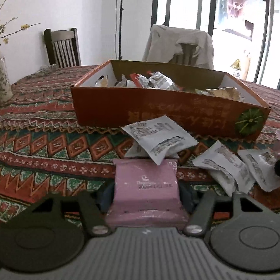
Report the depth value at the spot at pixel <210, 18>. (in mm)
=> 1471
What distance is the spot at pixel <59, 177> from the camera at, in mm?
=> 175
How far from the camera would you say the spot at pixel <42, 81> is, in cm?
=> 50.6
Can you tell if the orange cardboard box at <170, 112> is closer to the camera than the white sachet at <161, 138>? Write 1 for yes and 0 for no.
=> 0
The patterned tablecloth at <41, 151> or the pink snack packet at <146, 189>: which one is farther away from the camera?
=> patterned tablecloth
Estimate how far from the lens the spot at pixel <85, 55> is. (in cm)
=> 129.2
